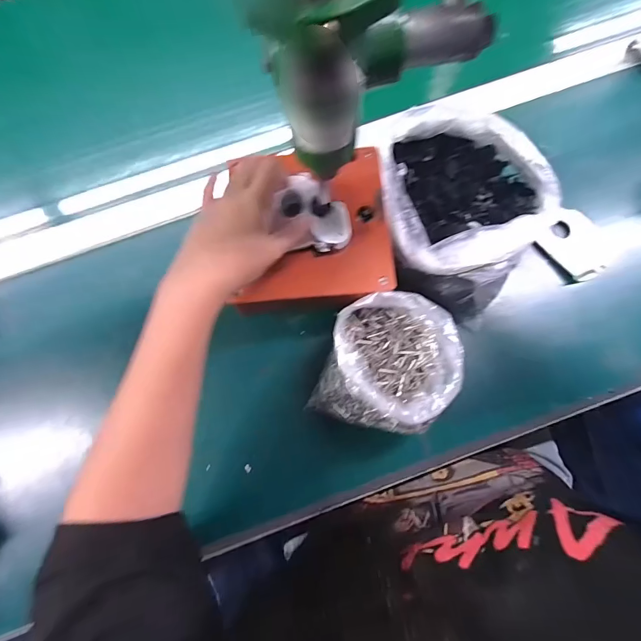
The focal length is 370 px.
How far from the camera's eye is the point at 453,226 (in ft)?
1.278

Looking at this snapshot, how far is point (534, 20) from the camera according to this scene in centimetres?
80.8

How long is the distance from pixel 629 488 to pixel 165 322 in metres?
0.796

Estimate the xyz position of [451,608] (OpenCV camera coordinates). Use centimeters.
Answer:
(7.1, 15.5, 19.8)

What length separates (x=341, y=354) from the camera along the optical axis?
0.309 metres

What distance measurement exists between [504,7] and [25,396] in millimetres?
1161

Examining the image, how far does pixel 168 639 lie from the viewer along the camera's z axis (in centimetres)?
20.1

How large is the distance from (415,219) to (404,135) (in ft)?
0.316

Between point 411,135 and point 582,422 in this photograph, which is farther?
point 582,422

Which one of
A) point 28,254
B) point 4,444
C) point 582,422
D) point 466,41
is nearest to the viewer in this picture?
point 466,41

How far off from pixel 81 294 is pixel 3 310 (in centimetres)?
7.4

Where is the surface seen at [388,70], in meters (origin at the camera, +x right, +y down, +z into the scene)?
(0.037, -0.138, 0.202)

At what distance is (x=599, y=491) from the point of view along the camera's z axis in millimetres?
676

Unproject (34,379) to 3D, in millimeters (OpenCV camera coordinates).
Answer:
(-302, 63, 389)

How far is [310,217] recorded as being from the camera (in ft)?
1.068

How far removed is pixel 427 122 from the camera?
1.243 feet

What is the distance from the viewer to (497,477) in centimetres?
34.2

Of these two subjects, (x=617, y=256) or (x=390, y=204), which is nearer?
(x=390, y=204)

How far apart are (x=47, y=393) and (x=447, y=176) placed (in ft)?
1.627

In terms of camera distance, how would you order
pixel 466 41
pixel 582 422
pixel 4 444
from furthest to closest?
pixel 582 422 → pixel 4 444 → pixel 466 41

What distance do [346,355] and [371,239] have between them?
0.370 ft

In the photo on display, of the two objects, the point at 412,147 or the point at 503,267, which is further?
the point at 412,147

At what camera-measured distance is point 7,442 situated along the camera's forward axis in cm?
37.4
